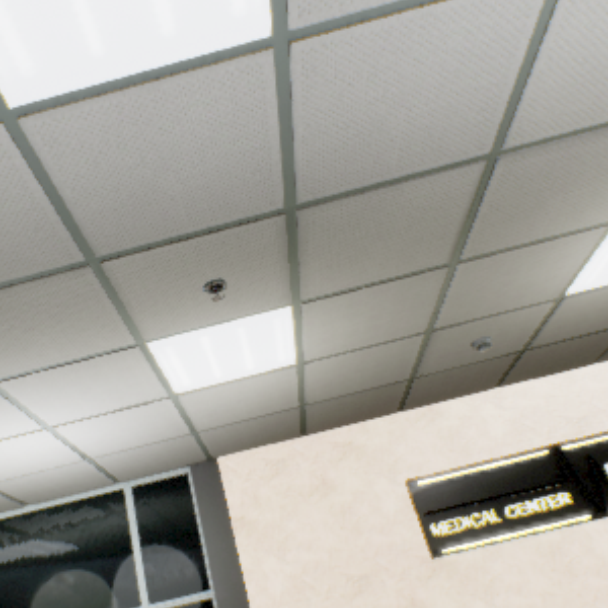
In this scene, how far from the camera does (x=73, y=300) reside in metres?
3.33

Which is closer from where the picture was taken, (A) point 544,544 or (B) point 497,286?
(B) point 497,286

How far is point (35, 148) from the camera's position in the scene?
2.37m

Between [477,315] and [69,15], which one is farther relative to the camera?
[477,315]

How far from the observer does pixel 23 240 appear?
279cm

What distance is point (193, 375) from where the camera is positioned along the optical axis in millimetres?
4628

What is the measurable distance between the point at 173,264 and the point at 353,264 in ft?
3.60

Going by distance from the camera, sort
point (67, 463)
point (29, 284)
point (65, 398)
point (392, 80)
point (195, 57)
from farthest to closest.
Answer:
point (67, 463) → point (65, 398) → point (29, 284) → point (392, 80) → point (195, 57)

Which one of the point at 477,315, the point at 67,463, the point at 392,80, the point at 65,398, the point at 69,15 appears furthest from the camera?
the point at 67,463

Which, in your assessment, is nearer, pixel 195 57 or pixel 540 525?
pixel 195 57

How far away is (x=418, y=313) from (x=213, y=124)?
2.57 meters

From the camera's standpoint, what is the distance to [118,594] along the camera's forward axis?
6.09 m

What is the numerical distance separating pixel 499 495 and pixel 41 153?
17.8 feet

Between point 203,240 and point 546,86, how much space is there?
1.64 m

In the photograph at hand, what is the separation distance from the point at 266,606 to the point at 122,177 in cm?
478

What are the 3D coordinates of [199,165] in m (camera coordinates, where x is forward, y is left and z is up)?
(2.73, 0.45, 0.58)

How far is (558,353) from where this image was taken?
6.44 metres

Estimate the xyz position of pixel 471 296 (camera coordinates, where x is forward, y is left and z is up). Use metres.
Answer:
(4.73, -1.12, 0.04)

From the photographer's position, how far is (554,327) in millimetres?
5756

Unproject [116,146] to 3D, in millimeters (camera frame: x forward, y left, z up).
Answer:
(2492, 745, 614)

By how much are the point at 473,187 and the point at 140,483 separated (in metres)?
4.70

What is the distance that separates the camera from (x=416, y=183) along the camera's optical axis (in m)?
3.33

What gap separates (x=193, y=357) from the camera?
436 cm
